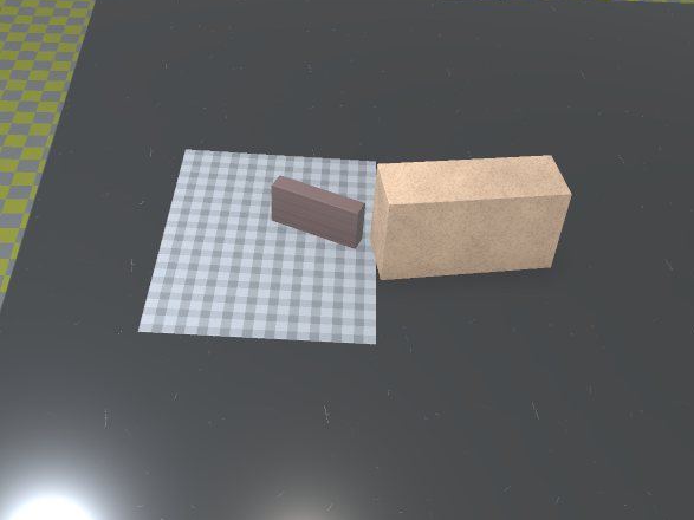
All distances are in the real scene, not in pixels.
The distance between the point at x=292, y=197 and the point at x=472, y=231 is 233 millimetres.
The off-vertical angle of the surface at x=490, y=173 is 90°.
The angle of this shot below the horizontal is 44°.
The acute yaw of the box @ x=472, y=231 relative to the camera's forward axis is 78°.
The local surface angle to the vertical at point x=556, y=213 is 0°.
